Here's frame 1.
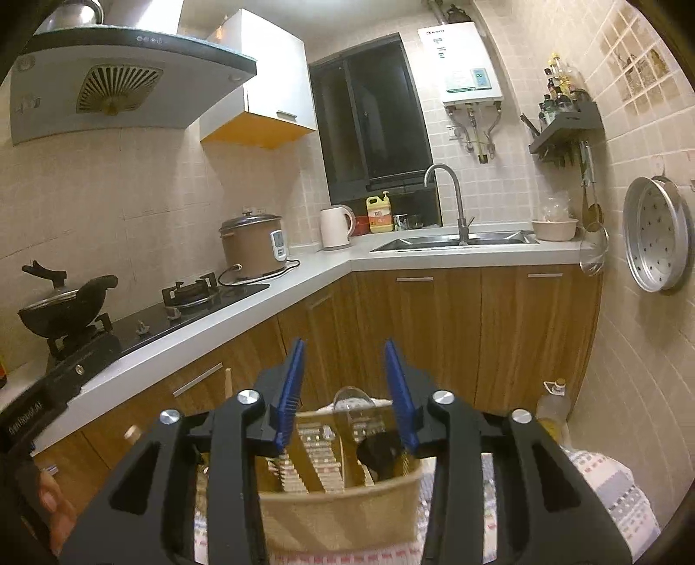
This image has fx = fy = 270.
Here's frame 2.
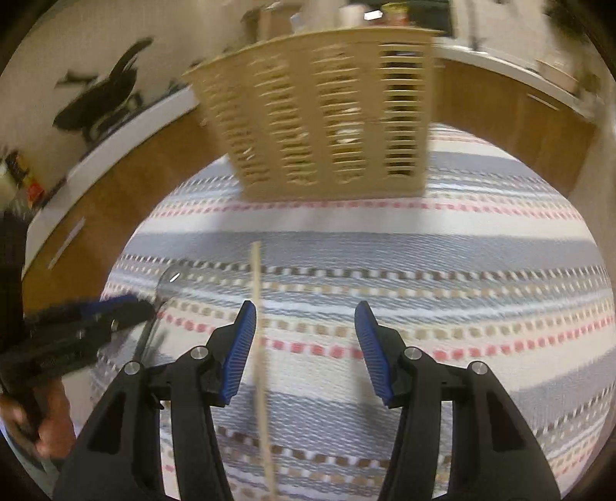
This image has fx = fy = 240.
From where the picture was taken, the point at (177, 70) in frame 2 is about 753 mm away.
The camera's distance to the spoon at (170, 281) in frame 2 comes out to 199 mm.
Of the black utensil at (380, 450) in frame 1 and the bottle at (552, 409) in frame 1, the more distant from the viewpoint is the bottle.
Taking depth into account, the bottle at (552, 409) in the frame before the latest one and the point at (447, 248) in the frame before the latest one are 893 mm apart.
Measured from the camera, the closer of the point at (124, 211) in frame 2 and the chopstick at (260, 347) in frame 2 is the chopstick at (260, 347) in frame 2.
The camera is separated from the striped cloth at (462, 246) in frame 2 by 165 mm.
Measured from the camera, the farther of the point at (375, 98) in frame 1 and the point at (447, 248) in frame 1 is the point at (375, 98) in frame 1.
